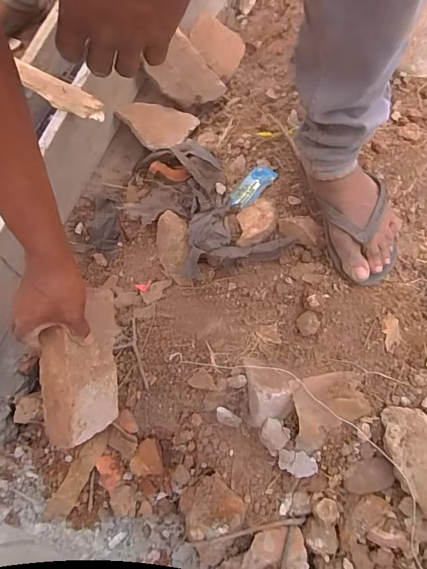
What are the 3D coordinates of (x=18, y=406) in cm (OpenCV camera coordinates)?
(-32.6, 20.4, 66.4)

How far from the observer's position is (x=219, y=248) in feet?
2.019

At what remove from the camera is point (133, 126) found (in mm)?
720

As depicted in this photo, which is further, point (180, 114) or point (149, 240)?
point (180, 114)

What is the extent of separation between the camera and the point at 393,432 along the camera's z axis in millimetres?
502

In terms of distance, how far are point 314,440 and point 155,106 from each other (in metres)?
0.656

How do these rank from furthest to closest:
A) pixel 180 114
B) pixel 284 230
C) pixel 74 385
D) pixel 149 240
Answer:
pixel 180 114
pixel 149 240
pixel 284 230
pixel 74 385

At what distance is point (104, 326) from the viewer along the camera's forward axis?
513 mm

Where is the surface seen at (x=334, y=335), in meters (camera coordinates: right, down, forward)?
(0.168, 0.070, 0.548)

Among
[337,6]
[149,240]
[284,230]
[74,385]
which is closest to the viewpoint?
[337,6]

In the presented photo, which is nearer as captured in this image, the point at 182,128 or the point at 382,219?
the point at 382,219

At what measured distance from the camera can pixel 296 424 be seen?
1.758ft

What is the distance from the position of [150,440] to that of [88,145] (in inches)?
19.93

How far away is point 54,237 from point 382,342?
43.7 cm

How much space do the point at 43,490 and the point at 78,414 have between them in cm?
23.2

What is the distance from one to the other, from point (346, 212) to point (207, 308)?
249 mm

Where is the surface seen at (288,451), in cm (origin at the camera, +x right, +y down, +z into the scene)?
(10.1, 22.5, 53.5)

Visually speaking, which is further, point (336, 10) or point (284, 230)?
point (284, 230)

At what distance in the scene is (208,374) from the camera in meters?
0.565

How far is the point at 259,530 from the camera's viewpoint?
20.52 inches

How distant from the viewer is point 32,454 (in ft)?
2.127

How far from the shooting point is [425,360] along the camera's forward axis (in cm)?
54.6

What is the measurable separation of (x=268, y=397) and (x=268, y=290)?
162mm
